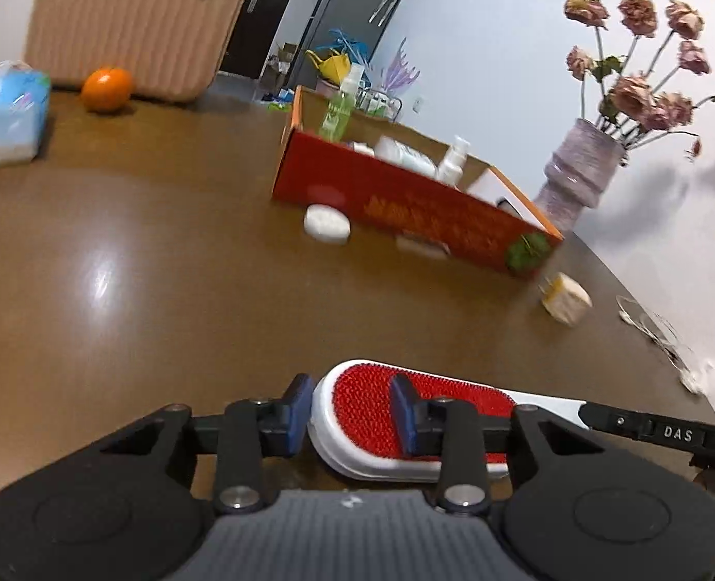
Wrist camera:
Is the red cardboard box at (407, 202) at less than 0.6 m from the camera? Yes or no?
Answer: Yes
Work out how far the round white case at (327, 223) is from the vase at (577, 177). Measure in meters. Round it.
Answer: 0.57 m
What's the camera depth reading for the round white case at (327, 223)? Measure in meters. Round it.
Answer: 0.32 m
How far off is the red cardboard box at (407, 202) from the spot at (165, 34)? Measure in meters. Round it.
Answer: 0.38 m
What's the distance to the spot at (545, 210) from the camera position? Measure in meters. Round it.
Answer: 0.70 m
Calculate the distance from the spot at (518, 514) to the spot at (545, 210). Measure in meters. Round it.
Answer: 0.77 m
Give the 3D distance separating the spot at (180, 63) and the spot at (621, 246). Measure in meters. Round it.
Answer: 0.94 m
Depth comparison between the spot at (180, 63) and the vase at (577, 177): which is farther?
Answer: The vase at (577, 177)
